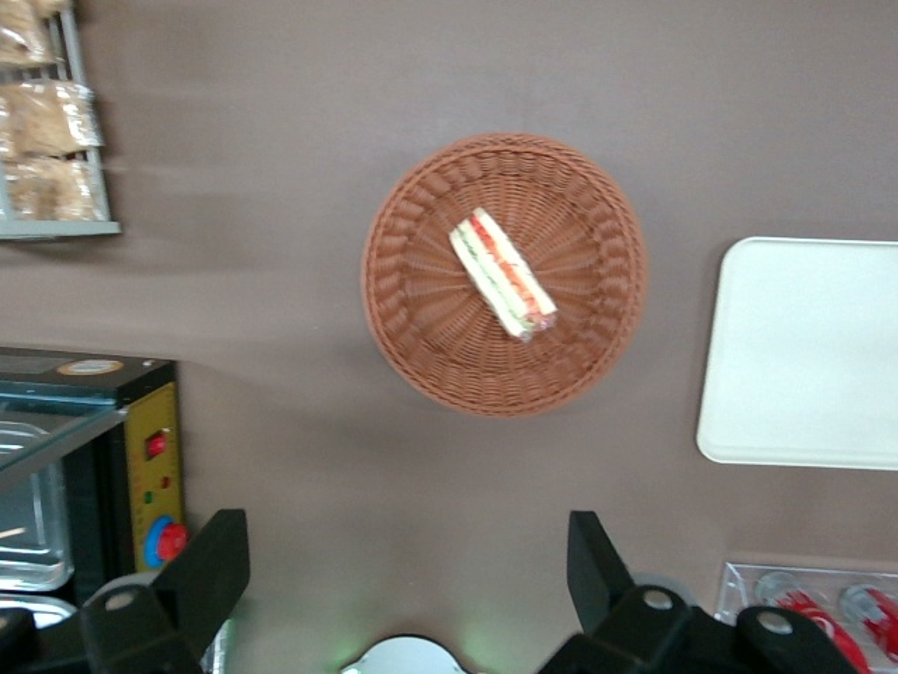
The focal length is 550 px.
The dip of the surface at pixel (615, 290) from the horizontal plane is 59 degrees.
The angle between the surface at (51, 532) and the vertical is 79 degrees.
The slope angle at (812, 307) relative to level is 1 degree.
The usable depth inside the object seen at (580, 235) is 0.05 m.
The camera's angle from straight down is 13 degrees.
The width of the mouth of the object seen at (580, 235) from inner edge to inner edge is 0.27 m.
